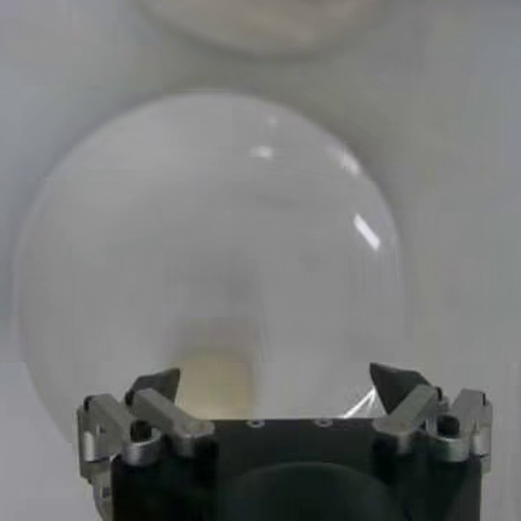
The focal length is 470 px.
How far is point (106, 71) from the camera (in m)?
0.359
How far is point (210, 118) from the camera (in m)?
0.362
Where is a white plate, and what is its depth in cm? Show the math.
Location: (207, 261)
Opposite edges: (14, 271), (399, 245)
Apparent size = sqrt((399 - 14)**2 + (271 - 245)**2) = 386 px
True size ~ 30.4 cm
Depth = focal length * true size / apparent size = 470 * 30.4 / 386 = 37.0 cm
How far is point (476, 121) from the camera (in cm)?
46.3
